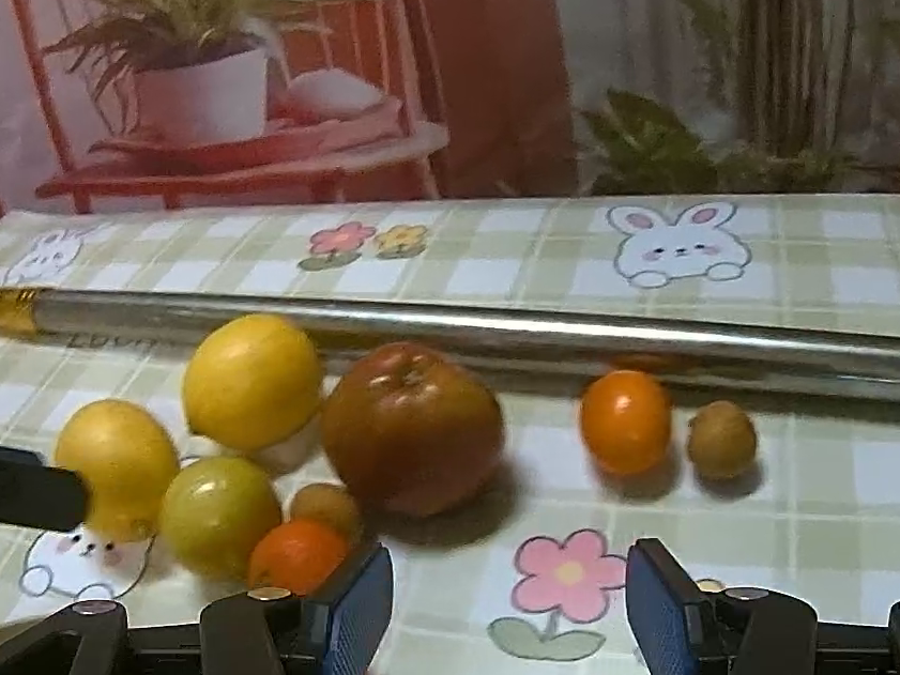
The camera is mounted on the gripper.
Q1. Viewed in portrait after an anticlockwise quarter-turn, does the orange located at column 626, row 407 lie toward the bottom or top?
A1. Top.

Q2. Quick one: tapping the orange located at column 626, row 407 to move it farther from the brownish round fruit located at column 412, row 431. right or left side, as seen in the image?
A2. Left.

